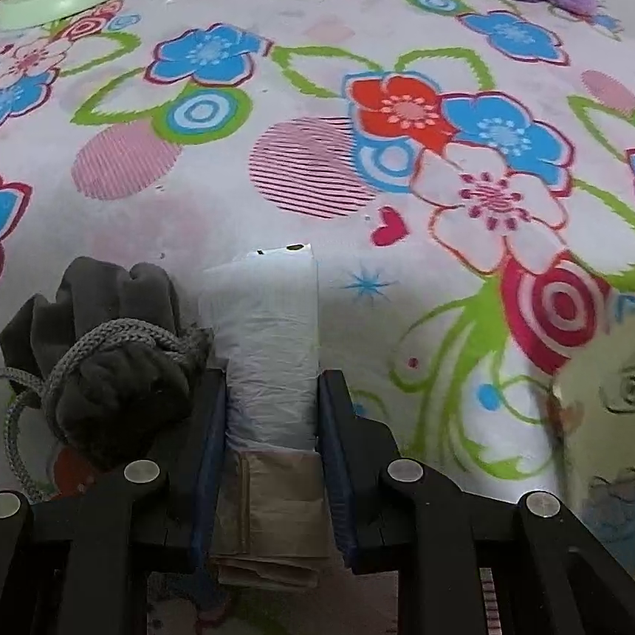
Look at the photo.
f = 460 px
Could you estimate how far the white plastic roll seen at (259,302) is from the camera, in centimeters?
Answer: 12
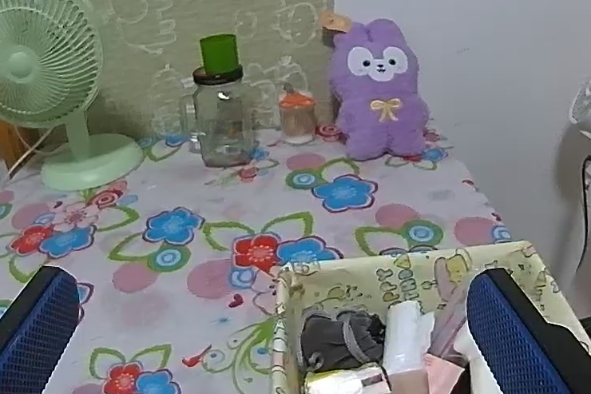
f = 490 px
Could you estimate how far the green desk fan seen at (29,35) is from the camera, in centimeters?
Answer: 56
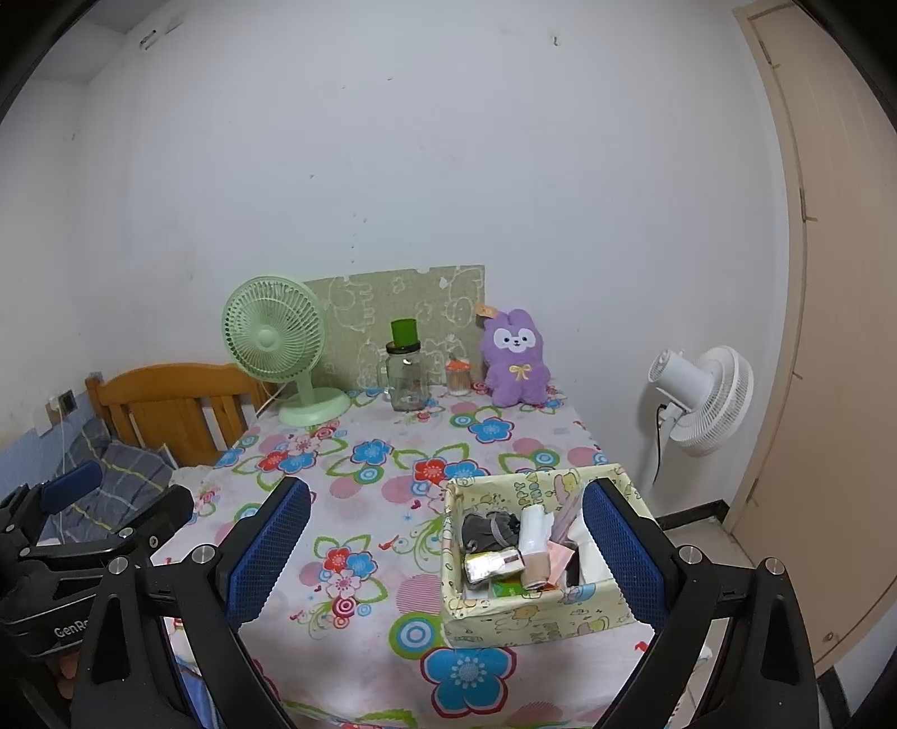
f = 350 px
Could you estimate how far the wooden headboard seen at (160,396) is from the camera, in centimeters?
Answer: 83
